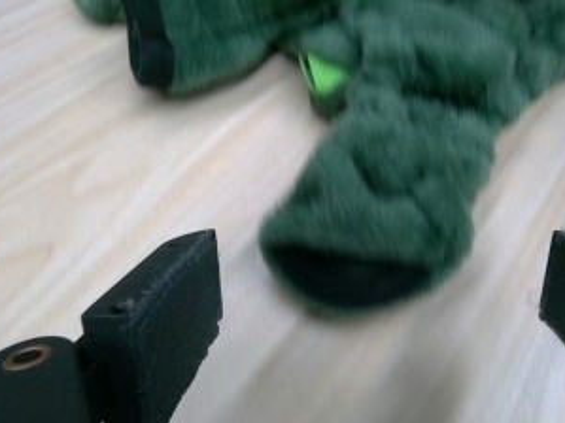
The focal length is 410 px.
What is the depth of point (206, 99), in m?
0.178
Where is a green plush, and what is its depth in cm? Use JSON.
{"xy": [428, 70], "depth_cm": 15.2}
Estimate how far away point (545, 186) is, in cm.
16.0
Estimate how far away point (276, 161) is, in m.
0.162
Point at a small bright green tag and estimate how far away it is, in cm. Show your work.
Location: (324, 74)
Opposite edges: (307, 78), (336, 64)
Size in pixels = sqrt((336 - 307)^2 + (78 - 64)^2) = 32 px
Physical size ≈ 1.3 cm
Depth = focal length * physical size / size in pixels = 410 * 1.3 / 32 = 16.7 cm
